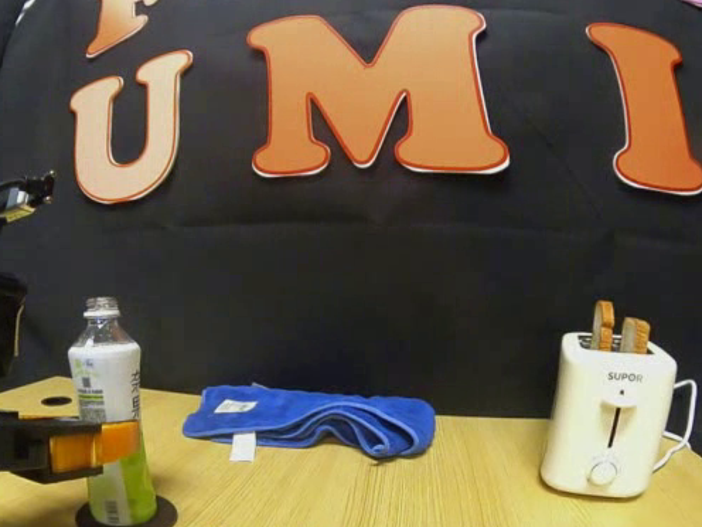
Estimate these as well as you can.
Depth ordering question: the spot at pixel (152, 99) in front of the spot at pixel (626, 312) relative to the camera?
no
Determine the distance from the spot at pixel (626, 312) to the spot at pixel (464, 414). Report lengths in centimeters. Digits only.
28.5
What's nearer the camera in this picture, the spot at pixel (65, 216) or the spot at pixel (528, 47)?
spot at pixel (528, 47)
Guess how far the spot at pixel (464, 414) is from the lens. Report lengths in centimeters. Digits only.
60.4
